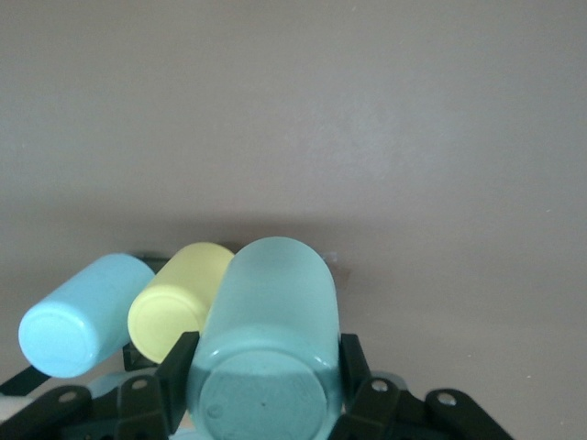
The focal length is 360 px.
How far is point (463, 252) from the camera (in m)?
0.374
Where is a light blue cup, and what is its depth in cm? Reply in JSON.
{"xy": [74, 329], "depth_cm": 23.1}
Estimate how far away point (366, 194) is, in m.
0.373
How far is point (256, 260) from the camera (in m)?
0.175
